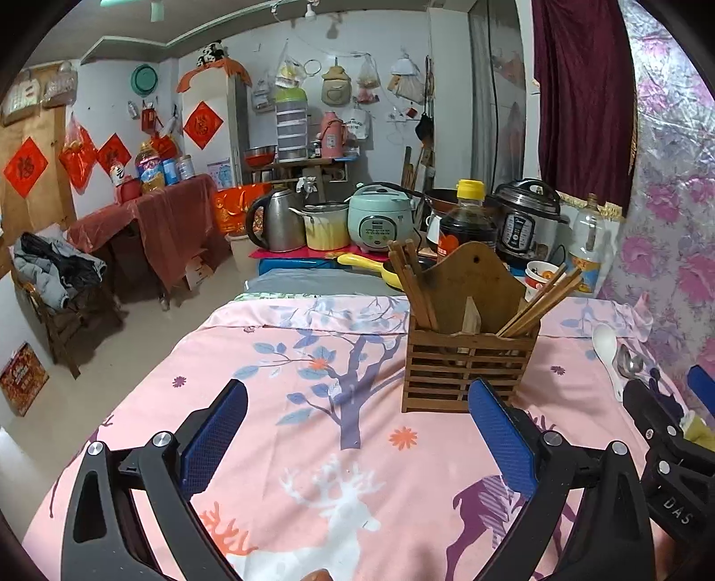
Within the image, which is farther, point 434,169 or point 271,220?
point 434,169

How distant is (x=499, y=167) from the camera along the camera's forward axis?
5.607ft

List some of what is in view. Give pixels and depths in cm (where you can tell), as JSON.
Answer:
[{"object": "pink deer-print cloth", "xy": [349, 469], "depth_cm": 24.4}, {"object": "white spoon", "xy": [606, 353]}, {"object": "wooden slatted utensil holder", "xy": [465, 362], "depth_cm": 28.3}]

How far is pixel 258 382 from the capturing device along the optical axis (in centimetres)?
36.2

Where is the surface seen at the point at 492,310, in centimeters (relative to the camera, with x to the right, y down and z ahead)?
(16.2, 0.8, 30.7)

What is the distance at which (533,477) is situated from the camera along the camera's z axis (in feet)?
0.180

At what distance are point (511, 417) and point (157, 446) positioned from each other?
0.117 metres

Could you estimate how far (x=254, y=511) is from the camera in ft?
0.632

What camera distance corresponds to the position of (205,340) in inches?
17.97

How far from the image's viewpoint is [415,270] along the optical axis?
23.0 centimetres

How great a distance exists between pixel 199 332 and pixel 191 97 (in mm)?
2379

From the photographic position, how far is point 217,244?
1.925 meters

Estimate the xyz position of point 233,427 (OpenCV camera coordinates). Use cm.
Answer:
(-5.1, 4.9, 9.5)

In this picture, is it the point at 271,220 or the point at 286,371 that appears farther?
the point at 271,220

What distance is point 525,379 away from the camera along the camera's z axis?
1.131 ft

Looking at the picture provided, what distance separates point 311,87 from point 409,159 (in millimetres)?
1057

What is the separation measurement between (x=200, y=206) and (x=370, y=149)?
1419 mm

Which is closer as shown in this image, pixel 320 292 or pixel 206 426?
pixel 206 426
